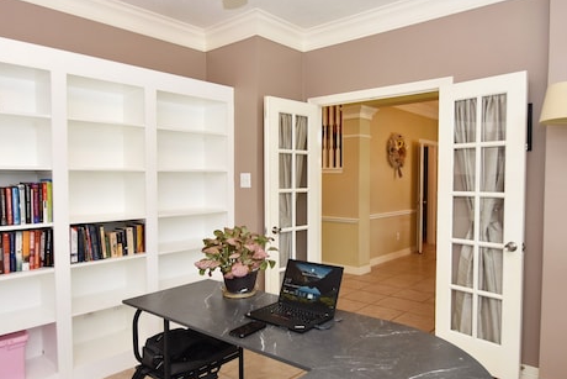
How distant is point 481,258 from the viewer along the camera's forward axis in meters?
2.74

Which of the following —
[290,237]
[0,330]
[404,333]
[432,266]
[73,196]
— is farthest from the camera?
[432,266]

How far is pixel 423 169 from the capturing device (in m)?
7.44

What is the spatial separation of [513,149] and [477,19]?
105 centimetres

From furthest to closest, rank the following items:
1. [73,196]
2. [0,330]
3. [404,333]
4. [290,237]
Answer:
[290,237] → [73,196] → [0,330] → [404,333]

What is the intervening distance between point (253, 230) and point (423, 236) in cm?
522

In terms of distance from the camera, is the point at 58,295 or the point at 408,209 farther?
the point at 408,209

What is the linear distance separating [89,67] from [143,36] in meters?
0.89

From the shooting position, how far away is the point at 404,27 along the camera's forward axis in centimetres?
321

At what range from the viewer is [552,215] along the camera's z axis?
7.87ft

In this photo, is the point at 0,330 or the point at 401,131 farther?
the point at 401,131

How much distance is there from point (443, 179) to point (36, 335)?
3.15 metres

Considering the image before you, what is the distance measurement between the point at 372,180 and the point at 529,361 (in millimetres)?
3651

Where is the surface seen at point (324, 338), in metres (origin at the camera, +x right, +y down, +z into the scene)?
(0.17, 0.59, 1.57)

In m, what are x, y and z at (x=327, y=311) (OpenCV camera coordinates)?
(0.20, 0.54, 1.76)

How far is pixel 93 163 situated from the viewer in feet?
10.5

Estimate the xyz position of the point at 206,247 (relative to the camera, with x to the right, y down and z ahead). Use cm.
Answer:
(-40, 30, 212)

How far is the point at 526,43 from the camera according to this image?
2.61 metres

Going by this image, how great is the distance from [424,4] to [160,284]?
3166 mm

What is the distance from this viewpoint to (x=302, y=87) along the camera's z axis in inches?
156

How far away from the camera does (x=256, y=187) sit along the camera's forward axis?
360 cm

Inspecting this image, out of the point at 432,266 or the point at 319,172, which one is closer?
the point at 319,172

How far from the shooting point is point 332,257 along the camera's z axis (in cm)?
604
